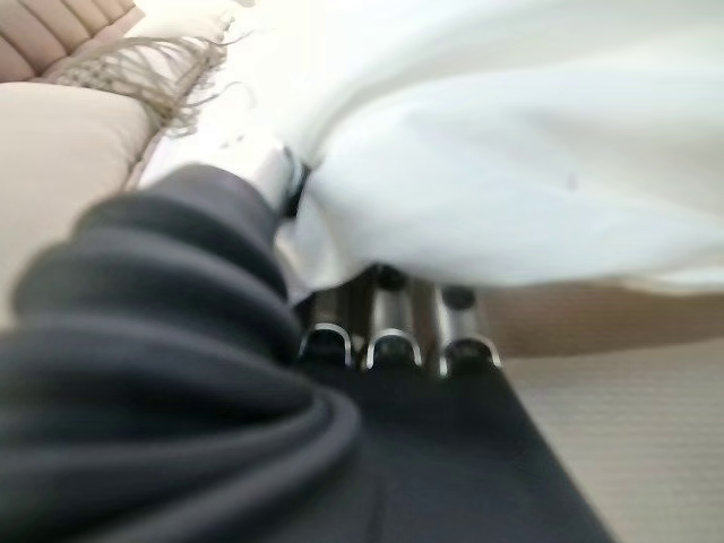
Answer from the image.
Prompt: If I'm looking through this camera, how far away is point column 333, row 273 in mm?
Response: 106 millimeters.

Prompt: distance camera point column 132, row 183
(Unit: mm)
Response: 529 millimeters.

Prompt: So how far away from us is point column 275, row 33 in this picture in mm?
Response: 702 millimeters.

